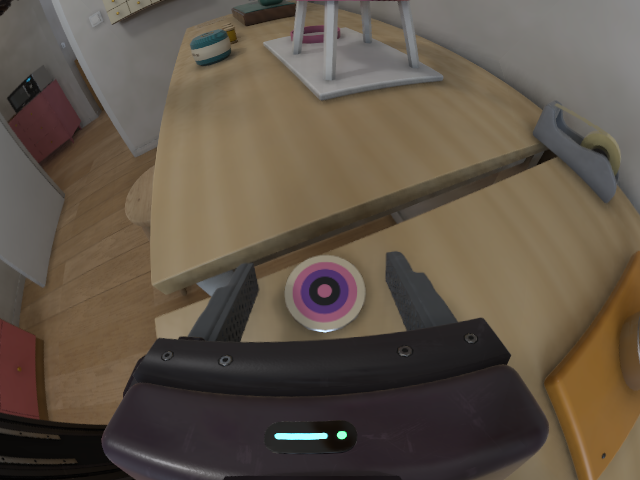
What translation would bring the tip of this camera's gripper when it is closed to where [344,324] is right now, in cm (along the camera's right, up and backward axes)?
(1.6, -3.5, -0.4)

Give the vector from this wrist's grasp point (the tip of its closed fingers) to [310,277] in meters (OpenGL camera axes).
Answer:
(-0.007, -0.007, -0.024)

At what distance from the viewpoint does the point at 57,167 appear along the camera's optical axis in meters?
1.920

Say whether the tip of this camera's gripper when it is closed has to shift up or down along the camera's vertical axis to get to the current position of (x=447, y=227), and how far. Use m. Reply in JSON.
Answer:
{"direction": "up", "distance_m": 0.030}

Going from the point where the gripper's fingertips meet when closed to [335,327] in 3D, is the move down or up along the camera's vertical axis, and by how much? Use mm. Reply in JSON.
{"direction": "down", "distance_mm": 37}

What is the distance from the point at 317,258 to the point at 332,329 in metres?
0.054

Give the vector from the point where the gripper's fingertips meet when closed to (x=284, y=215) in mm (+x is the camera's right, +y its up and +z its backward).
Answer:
(-30, 41, -59)

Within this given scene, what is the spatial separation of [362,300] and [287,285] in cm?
5.3

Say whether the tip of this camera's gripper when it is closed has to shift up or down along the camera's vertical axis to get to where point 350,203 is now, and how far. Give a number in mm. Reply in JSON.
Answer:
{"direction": "up", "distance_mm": 51}

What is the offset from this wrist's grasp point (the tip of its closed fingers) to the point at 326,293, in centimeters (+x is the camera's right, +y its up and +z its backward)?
(0.4, -1.7, -1.7)

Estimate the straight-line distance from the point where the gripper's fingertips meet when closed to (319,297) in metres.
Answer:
0.025

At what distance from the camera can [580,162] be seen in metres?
0.216

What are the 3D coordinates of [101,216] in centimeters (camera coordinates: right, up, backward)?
(-147.1, 15.8, -135.3)

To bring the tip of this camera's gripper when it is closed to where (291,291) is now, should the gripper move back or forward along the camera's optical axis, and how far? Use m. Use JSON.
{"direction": "forward", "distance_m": 0.019}

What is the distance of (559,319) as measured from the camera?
148 mm

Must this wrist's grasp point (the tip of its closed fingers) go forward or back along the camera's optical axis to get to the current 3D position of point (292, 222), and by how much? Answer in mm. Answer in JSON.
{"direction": "forward", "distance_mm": 55}

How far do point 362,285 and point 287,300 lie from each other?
0.174 ft

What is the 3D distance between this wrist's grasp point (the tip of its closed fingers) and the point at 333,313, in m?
0.032

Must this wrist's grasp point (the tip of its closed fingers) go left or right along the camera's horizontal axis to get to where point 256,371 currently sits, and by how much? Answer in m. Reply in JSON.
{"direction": "left", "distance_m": 0.017}

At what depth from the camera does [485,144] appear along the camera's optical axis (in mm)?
259
